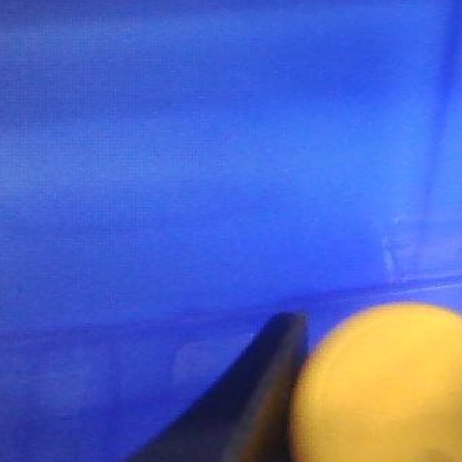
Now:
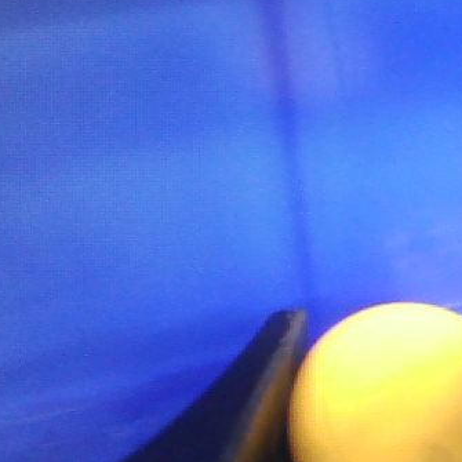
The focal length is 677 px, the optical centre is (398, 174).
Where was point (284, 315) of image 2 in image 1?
on the gripper
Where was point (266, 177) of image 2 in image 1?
[414, 141]
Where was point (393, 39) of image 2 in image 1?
out of view
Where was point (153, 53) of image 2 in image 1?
[365, 39]
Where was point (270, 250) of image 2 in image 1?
[399, 203]
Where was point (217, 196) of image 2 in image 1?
[373, 154]
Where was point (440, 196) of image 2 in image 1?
out of view
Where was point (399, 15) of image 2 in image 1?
out of view
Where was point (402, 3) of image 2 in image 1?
out of view
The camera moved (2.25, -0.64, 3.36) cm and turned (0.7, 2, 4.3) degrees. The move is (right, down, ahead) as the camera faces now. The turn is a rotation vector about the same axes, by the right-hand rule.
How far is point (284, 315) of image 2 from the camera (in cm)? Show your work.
Same point in image 1: it moves with the camera, so can't triangulate
Depth ~ 11.1 cm
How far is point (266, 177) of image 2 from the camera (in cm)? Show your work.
Same point in image 1: (414, 141)
Lens distortion: small
Corrected for the turn = (414, 141) rotated by (-0.7, -2, -4.3) degrees = (388, 149)
Disparity in x = 388 - 266 = 122 px
Pixels from centre = 388 - 398 = -10 px
Depth = (focal length * move right - pixels from centre * move ahead) / disparity = (677 * 2.25 - (-10) * 3.36) / 122 = (1523.25 - (-33.6)) / 122 = 1556.85 / 122 = 12.8 cm
